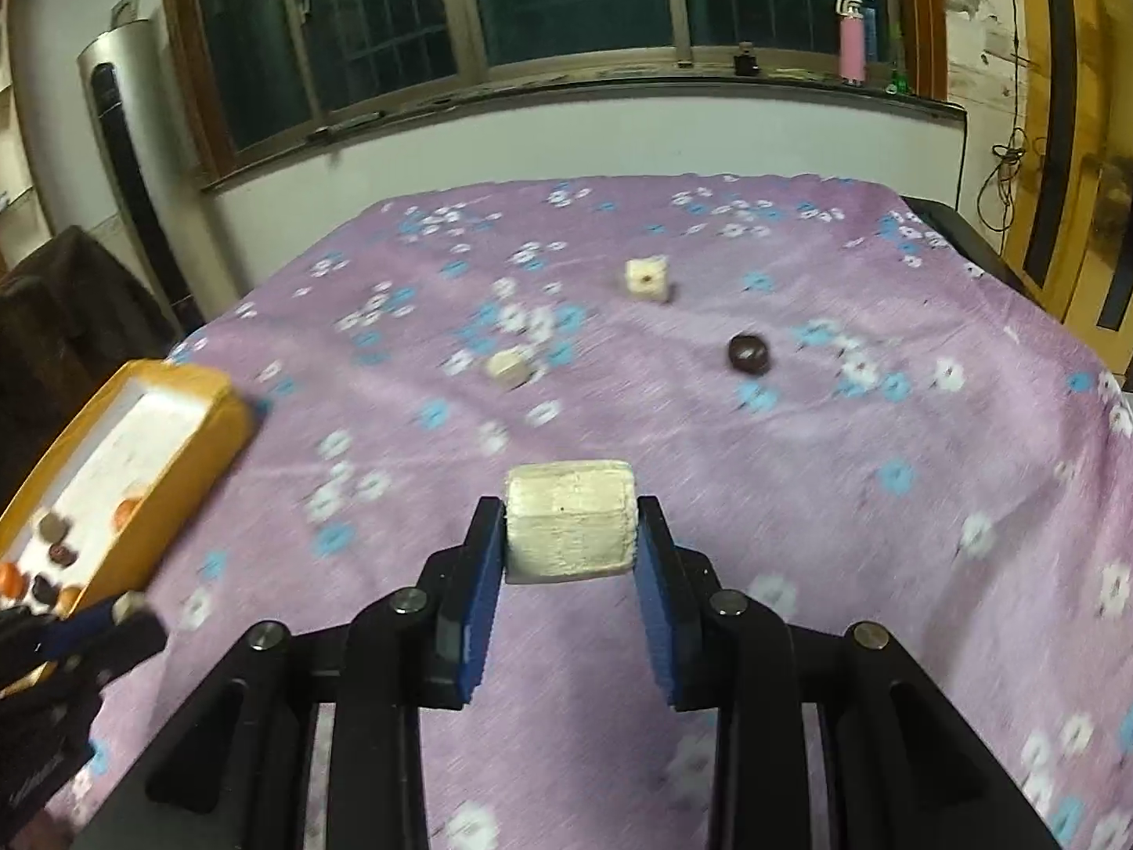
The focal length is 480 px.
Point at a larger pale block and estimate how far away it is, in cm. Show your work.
Location: (571, 515)
Edge pixels: (507, 522), (637, 521)
Span in pixels = √((637 - 507)² + (522 - 521)²) = 130 px
Physical span ≈ 3.0 cm
Distance = focal length × physical span / span in pixels = 480 × 3.0 / 130 = 11.1 cm
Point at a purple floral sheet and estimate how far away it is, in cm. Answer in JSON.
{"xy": [932, 466], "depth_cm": 19.9}
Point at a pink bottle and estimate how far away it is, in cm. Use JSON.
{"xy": [859, 37], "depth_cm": 76.7}
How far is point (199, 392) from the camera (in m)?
0.32
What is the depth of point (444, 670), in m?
0.06
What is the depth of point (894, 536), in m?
0.18
